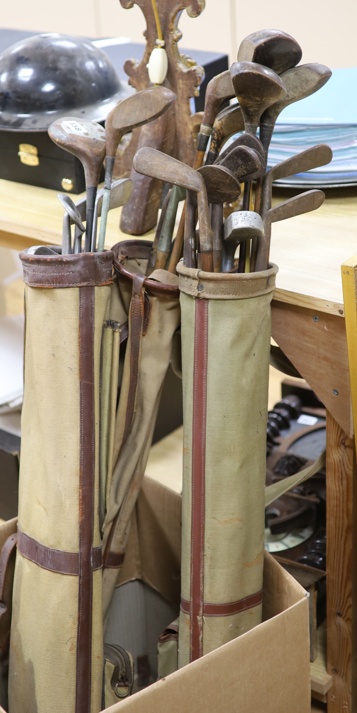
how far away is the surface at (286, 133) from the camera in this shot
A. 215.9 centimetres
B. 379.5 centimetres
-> A.
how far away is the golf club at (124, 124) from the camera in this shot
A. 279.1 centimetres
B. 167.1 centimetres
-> B.
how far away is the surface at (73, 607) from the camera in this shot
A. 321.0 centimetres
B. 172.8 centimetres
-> B.
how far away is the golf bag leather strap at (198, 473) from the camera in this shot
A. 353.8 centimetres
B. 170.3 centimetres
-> B.
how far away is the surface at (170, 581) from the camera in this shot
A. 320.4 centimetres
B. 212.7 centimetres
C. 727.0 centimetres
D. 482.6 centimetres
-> B.
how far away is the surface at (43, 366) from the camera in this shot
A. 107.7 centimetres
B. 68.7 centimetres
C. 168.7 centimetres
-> C.
